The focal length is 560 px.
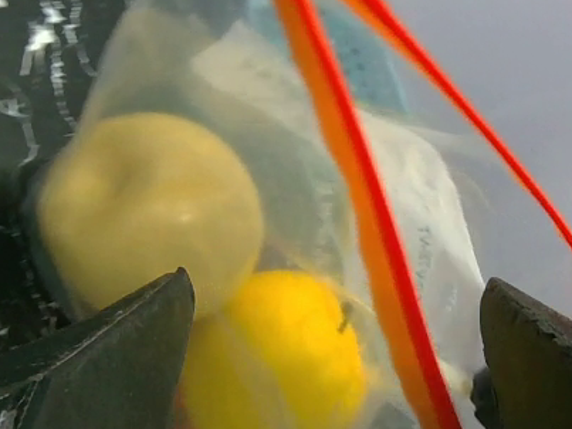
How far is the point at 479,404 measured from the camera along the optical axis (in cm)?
14.3

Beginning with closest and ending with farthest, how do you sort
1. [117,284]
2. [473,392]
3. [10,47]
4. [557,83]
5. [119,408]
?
1. [119,408]
2. [473,392]
3. [117,284]
4. [10,47]
5. [557,83]

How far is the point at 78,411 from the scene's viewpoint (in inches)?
3.53

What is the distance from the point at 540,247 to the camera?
2.136 ft

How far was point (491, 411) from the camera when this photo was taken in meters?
0.14

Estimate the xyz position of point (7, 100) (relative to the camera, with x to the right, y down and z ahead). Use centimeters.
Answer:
(-14.1, -5.8, 29.6)

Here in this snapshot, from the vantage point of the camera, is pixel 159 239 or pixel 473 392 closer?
pixel 473 392

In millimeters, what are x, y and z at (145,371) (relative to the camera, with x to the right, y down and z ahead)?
(-29, 33, 118)

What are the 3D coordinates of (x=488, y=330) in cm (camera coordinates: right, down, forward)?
(5.0, 2.9, 13.3)

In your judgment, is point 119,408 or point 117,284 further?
point 117,284

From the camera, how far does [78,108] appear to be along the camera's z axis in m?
0.33

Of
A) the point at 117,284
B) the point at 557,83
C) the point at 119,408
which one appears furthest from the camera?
the point at 557,83

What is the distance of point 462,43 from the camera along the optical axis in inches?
27.90

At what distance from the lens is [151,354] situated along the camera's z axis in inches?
4.78

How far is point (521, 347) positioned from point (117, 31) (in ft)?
1.09

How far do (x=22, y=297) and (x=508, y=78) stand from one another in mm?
604

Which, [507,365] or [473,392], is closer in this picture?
[507,365]

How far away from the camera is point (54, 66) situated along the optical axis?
322 millimetres

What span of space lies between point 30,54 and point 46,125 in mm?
40

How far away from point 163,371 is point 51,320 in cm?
18.1

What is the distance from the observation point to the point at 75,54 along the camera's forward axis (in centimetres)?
33.6

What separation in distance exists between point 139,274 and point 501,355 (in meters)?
0.12

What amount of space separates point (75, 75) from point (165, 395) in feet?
0.83
